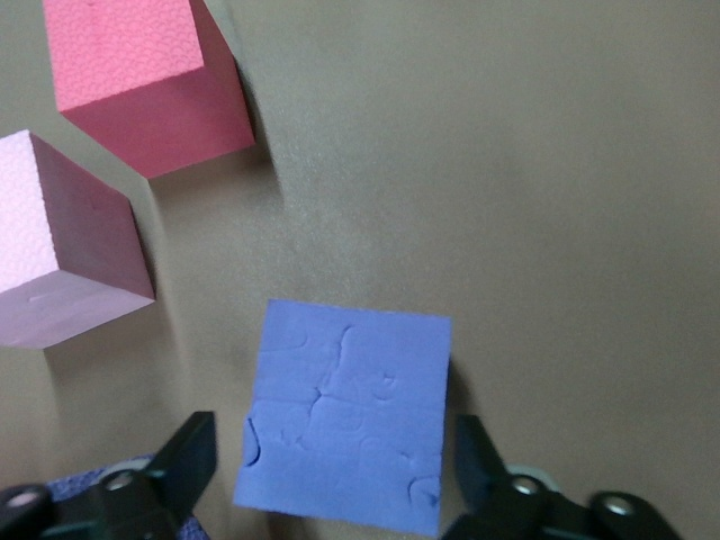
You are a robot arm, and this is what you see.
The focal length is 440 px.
**Question:** To pass between the pink block near (73, 275) and the purple block near (343, 443) without going around either, which side of the pink block near (73, 275) should the fingers skim past, right or left?
(a) right
(b) left
**Answer:** a

**Question:** Treating the image as a 2D array with row 0 at the bottom, is the pink block near (73, 275) in a higher-numbered row than the purple block near (343, 443)?
(a) no
(b) yes
**Answer:** b

**Question:** Which way would you flick the purple block near (343, 443), right or left from the camera's view, to widen its gap to the pink block near (73, 275)?
(a) right
(b) left
**Answer:** a

